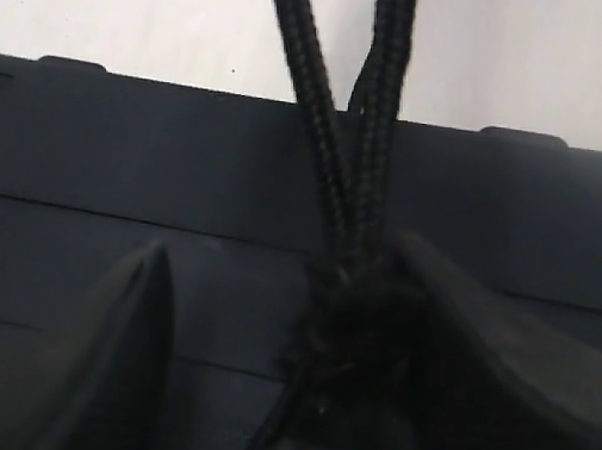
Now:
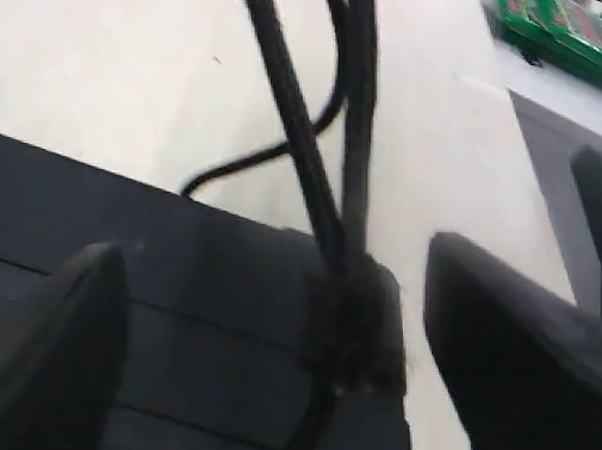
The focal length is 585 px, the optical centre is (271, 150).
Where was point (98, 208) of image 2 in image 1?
[247, 145]
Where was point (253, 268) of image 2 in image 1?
[449, 192]
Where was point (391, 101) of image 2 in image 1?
out of view
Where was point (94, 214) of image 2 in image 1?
[244, 153]
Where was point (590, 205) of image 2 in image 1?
out of view
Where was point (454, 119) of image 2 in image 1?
out of view
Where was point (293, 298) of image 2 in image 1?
[512, 224]
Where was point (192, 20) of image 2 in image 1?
out of view
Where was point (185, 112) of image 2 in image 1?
out of view
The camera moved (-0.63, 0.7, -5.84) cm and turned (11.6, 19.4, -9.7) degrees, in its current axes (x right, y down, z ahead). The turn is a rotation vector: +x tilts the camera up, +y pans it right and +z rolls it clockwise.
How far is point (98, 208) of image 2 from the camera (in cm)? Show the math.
In image 1: (247, 145)
Lens distortion: small
Corrected for the turn = (247, 145) rotated by (-11.6, -19.4, 9.7) degrees = (26, 247)
Shift in x = 26 - 98 = -72 px
Pixels from centre = 26 - 271 = -245 px
Depth = (focal length * move right - pixels from centre * move ahead) / shift = (585 * (-0.63) - (-245) * (-5.84)) / (-72) = (-368.55 - 1430.8) / (-72) = -1799.35 / (-72) = 25.0 cm
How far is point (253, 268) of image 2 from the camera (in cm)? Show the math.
In image 1: (449, 192)
Lens distortion: small
Corrected for the turn = (449, 192) rotated by (-11.6, -19.4, 9.7) degrees = (229, 324)
Shift in y = 324 - 268 = 56 px
Pixels from centre = 324 - 150 = 174 px
Depth = (focal length * move down - pixels from centre * move ahead) / shift = (585 * 0.7 - 174 * (-5.84)) / 56 = (409.5 - (-1016.16)) / 56 = 1425.66 / 56 = 25.5 cm
